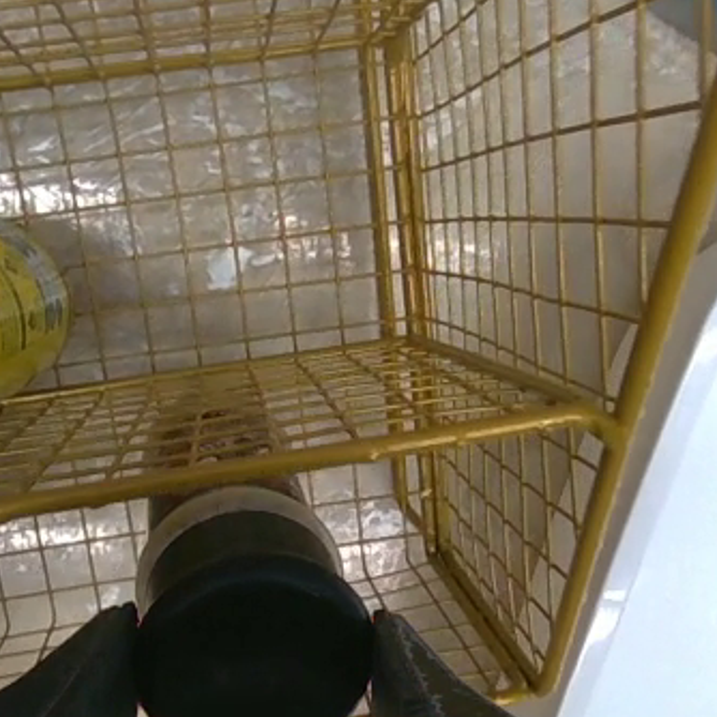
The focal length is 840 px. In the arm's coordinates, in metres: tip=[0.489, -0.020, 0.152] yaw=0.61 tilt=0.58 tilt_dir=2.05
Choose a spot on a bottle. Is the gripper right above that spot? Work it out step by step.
Bottle: at (254, 634)
Spot straight below the gripper: (253, 623)
Gap right in the image ≈ -0.001 m
Gap up in the image ≈ 0.007 m
Image right, in the arm's axes = (cos(yaw), sin(yaw)) = (cos(0.61), sin(0.61)) = (0.820, 0.573)
Image up, in the arm's axes = (-sin(yaw), cos(yaw)) = (-0.573, 0.820)
Move = gap right × image right + gap up × image up = -0.001 × (0.820, 0.573) + 0.007 × (-0.573, 0.820) = (-0.005, 0.005) m
New position = tip + move = (0.489, -0.020) + (-0.005, 0.005) = (0.484, -0.015) m
Length of the move = √((-0.005)² + 0.005²) = 0.007 m
Lined up (within 0.02 m)? 0.007 < 0.02, so yes
